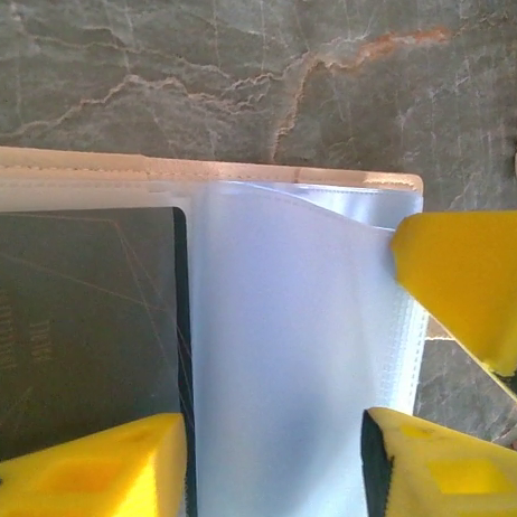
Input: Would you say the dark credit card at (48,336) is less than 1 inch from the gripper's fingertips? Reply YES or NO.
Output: NO
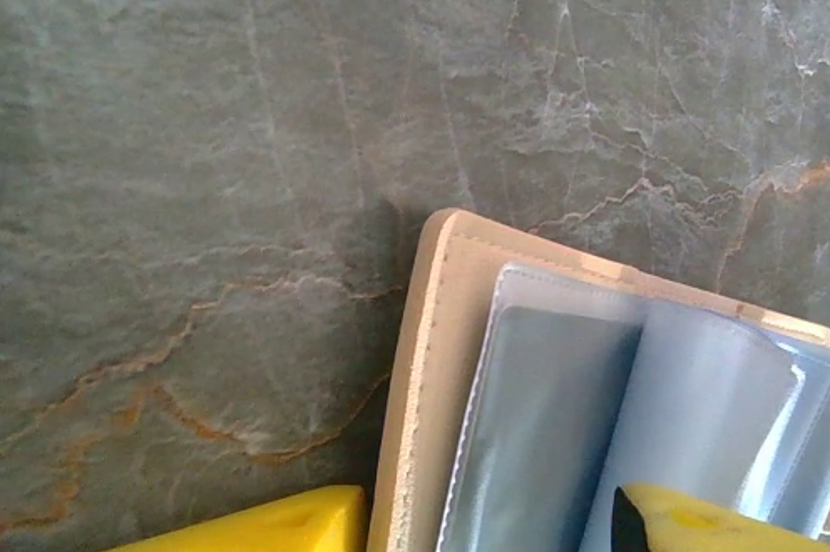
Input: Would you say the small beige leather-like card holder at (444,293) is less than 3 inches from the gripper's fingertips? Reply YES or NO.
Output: YES
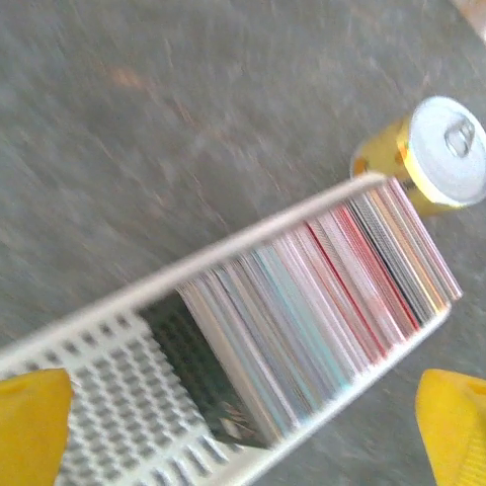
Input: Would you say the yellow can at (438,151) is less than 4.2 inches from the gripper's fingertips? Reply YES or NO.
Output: NO
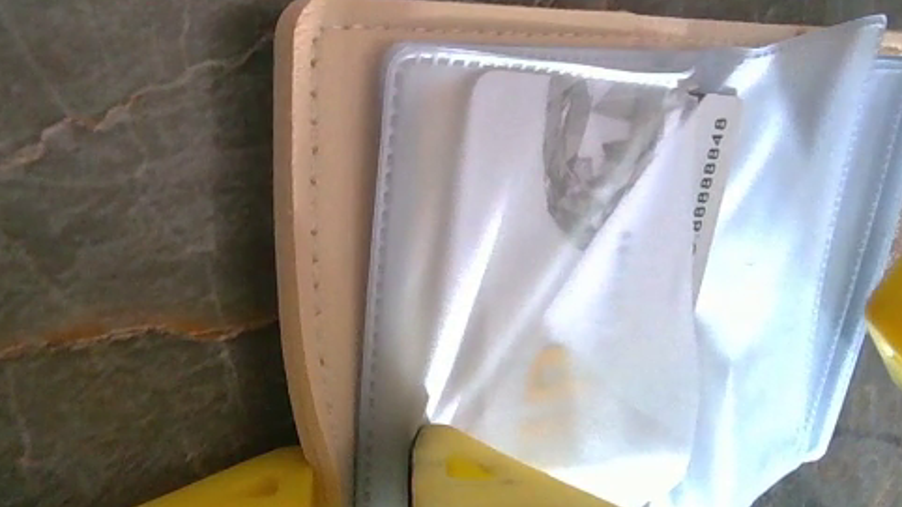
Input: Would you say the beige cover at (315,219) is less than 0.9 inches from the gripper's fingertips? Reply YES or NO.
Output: NO
